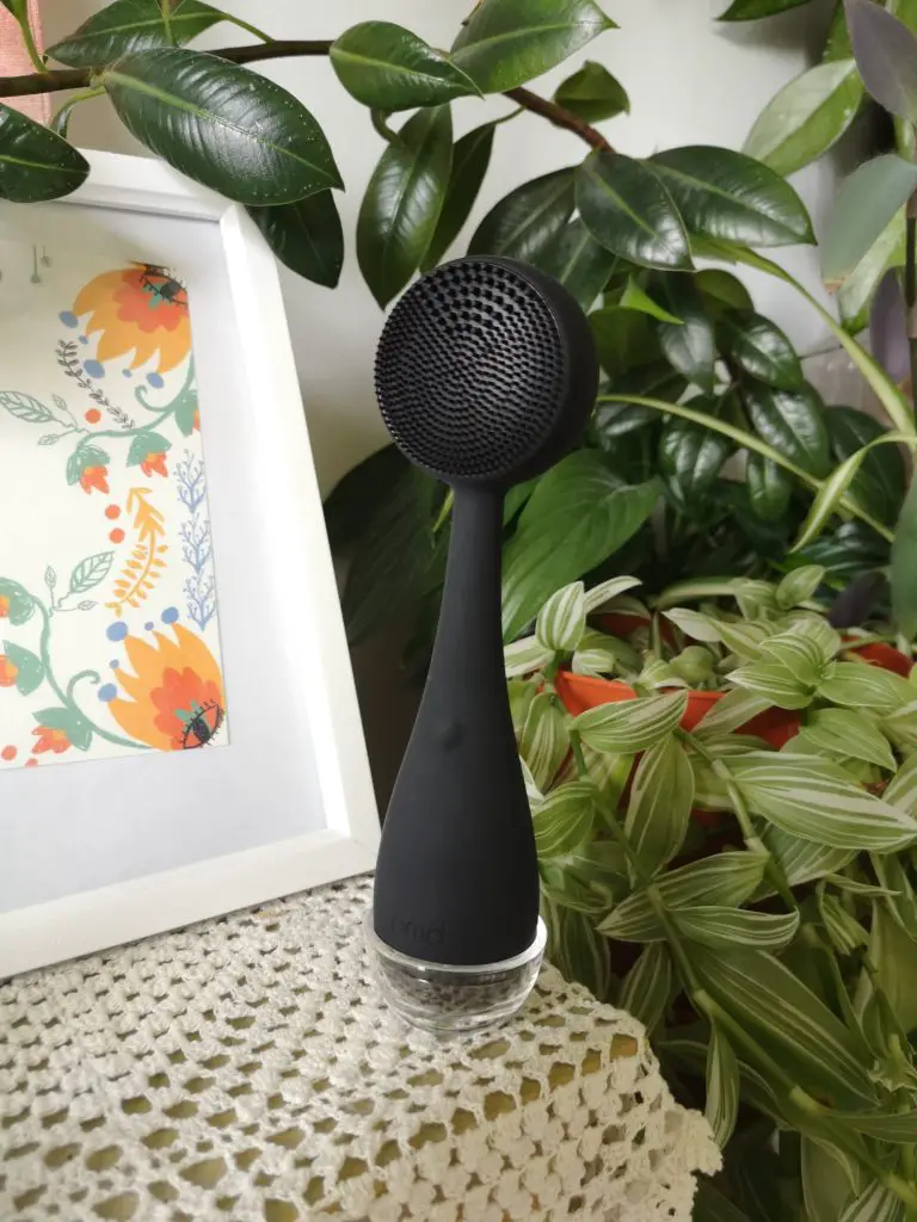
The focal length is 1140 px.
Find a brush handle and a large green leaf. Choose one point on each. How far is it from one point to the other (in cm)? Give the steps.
Brush handle: at (462, 779), depth ≈ 26.7 cm
Large green leaf: at (221, 125), depth ≈ 34.1 cm
Offset across the image ≈ 19.9 cm
Depth offset = 34.1 - 26.7 = 7.4 cm
Distance = √(offset across the image² + depth offset²) = √(19.9² + 7.4²) = 21.2 cm
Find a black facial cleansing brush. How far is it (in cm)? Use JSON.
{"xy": [480, 439], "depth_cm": 26.2}
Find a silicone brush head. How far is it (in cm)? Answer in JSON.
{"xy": [486, 372], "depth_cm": 25.8}
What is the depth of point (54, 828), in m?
0.32
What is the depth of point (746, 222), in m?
0.42
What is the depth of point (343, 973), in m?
0.31
